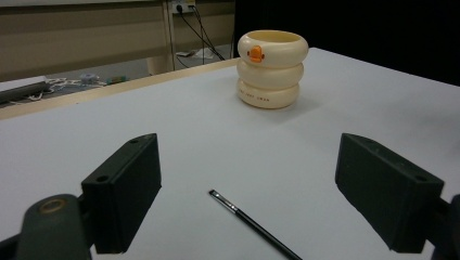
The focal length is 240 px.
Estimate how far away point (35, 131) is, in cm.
30.2
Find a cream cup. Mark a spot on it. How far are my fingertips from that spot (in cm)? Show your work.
Where the fingertips would meet: at (249, 145), depth ≈ 11.4 cm
Cream cup: at (270, 48), depth ≈ 30.9 cm
Forward = object depth - fingertip depth = 30.9 - 11.4 = 19.5 cm
Right of the fingertips ≈ 4.4 cm
Down from the fingertips ≈ -11.5 cm
Total distance = √(forward² + right² + down²) = √(19.5² + 4.4² + (-11.5)²) = 23.1 cm
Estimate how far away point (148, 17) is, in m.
1.501
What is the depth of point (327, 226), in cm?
20.0
